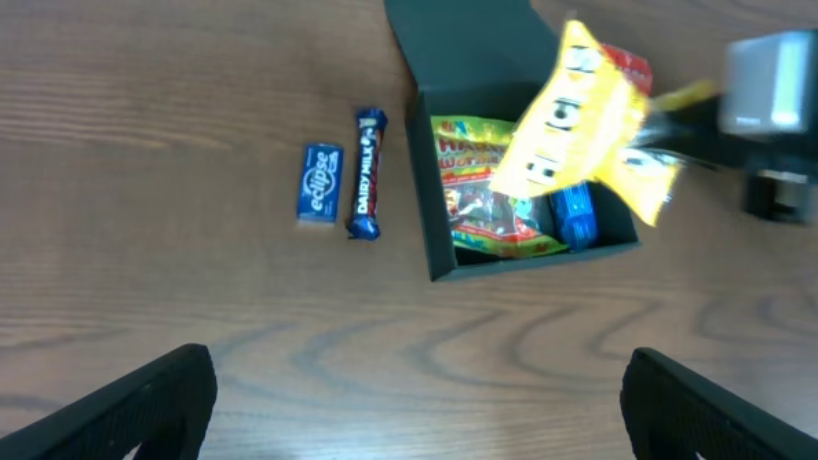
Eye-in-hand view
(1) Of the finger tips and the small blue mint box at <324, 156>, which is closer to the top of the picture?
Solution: the small blue mint box at <324, 156>
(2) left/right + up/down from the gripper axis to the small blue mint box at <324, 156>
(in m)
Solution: 0.094 meters left, then 0.080 meters down
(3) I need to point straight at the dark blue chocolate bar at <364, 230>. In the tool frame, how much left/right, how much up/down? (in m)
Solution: 0.050 meters left, then 0.142 meters down
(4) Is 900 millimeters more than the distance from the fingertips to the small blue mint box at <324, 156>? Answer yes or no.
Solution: yes
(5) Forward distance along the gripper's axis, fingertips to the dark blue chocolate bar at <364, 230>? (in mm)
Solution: 324 millimeters
